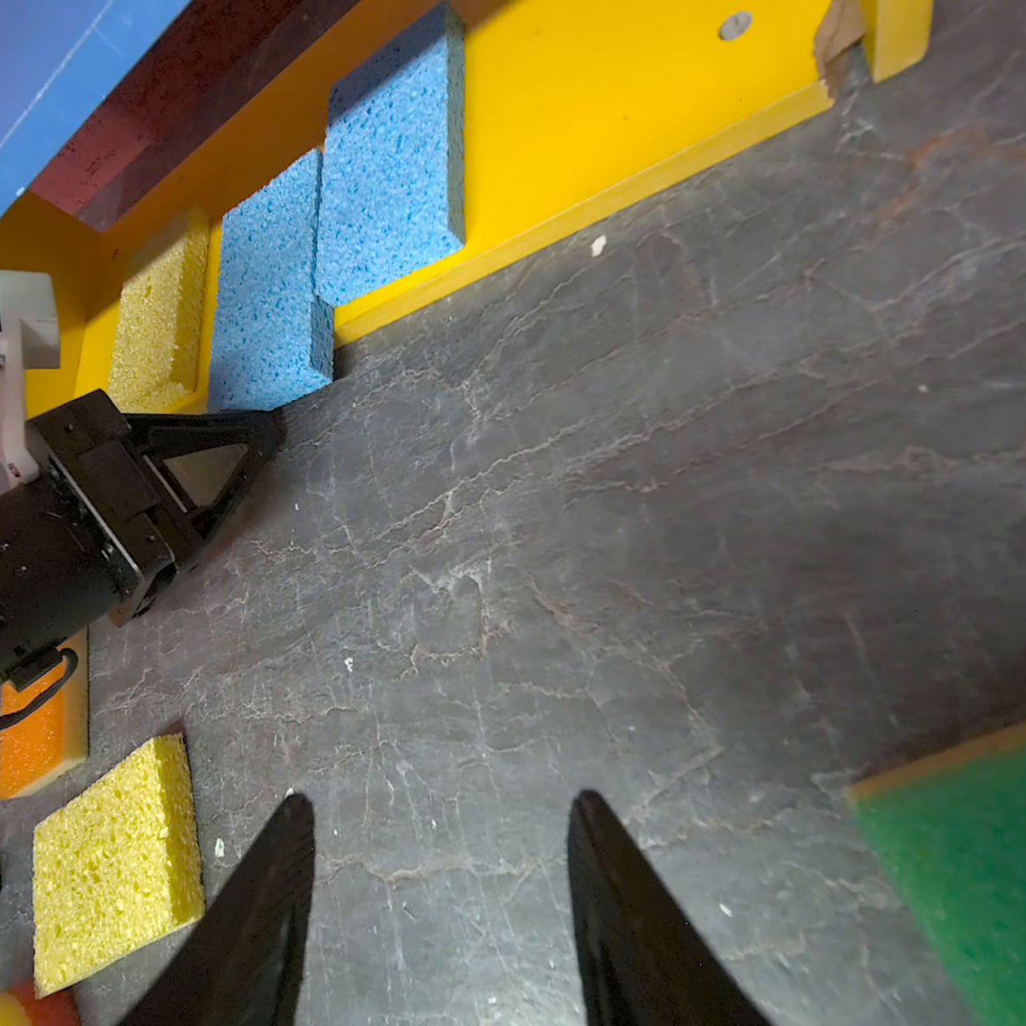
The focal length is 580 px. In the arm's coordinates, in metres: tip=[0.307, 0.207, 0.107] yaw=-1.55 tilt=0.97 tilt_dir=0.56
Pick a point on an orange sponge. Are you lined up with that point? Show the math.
Orange sponge: pixel (39, 745)
Going straight down, the gripper lands at: (631, 779)
Offset right in the picture ~ -0.330 m
Offset up in the picture ~ -0.004 m
Picture right, in the arm's axes = (cos(yaw), sin(yaw)) = (cos(-1.55), sin(-1.55)) = (0.021, -1.000)
Picture up, in the arm's axes = (-sin(yaw), cos(yaw)) = (1.000, 0.021)
Move = offset right * picture right + offset up * picture up = -0.330 * (0.021, -1.000) + (-0.004) * (1.000, 0.021) = (-0.011, 0.330) m
Target = tip + move = (0.307, 0.207) + (-0.011, 0.330) = (0.296, 0.537) m
Distance to move = sqrt((-0.011)**2 + 0.330**2) = 0.330 m
Lined up (within 0.02 m)? 0.330 >= 0.02, so no
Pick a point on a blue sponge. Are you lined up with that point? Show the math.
Blue sponge: pixel (393, 151)
Going straight down, the gripper lands at: (631, 779)
Offset right in the picture ~ -0.070 m
Offset up in the picture ~ 0.238 m
Picture right, in the arm's axes = (cos(yaw), sin(yaw)) = (cos(-1.55), sin(-1.55)) = (0.021, -1.000)
Picture up, in the arm's axes = (-sin(yaw), cos(yaw)) = (1.000, 0.021)
Move = offset right * picture right + offset up * picture up = -0.070 * (0.021, -1.000) + 0.238 * (1.000, 0.021) = (0.237, 0.075) m
Target = tip + move = (0.307, 0.207) + (0.237, 0.075) = (0.544, 0.282) m
Distance to move = sqrt(0.237**2 + 0.075**2) = 0.249 m
Lined up (within 0.02 m)? 0.249 >= 0.02, so no
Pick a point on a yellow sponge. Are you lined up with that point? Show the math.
Yellow sponge: pixel (114, 849)
Going straight down, the gripper lands at: (631, 779)
Offset right in the picture ~ -0.244 m
Offset up in the picture ~ -0.044 m
Picture right, in the arm's axes = (cos(yaw), sin(yaw)) = (cos(-1.55), sin(-1.55)) = (0.021, -1.000)
Picture up, in the arm's axes = (-sin(yaw), cos(yaw)) = (1.000, 0.021)
Move = offset right * picture right + offset up * picture up = -0.244 * (0.021, -1.000) + (-0.044) * (1.000, 0.021) = (-0.049, 0.243) m
Target = tip + move = (0.307, 0.207) + (-0.049, 0.243) = (0.258, 0.450) m
Distance to move = sqrt((-0.049)**2 + 0.243**2) = 0.248 m
Lined up (within 0.02 m)? 0.248 >= 0.02, so no
